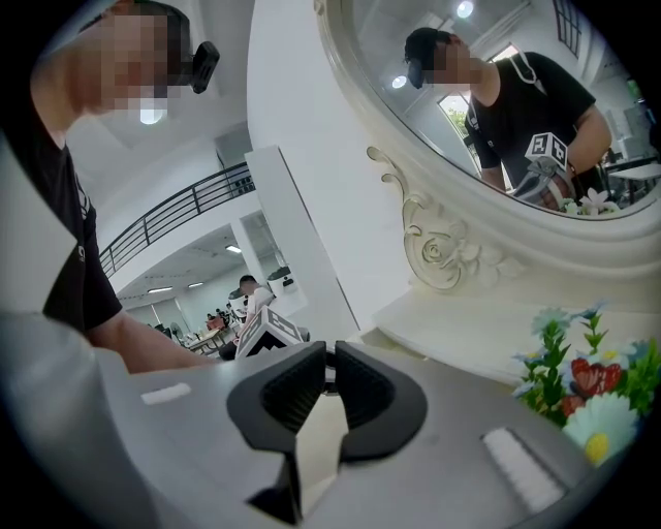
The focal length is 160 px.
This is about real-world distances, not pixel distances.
Distance (point (230, 230), point (329, 330)): 3488 mm
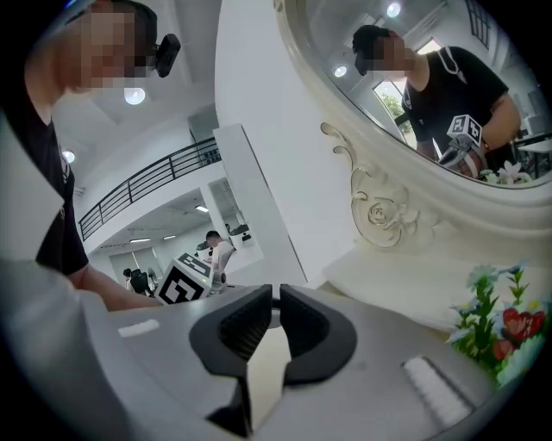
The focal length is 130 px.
Distance (point (328, 156), point (397, 230)): 257 mm
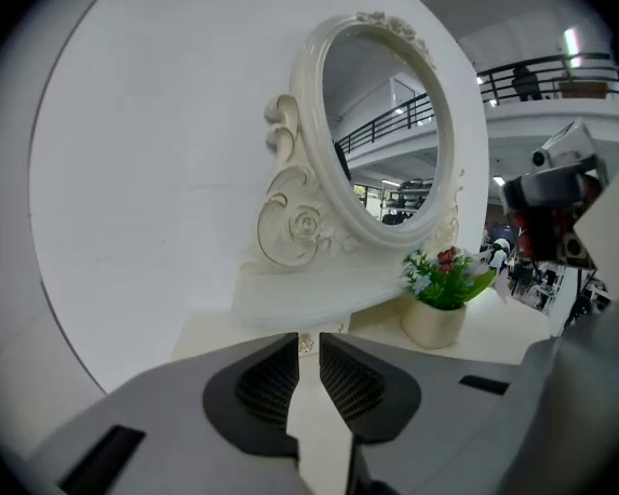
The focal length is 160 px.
Distance (point (438, 249), point (173, 295)): 744 mm
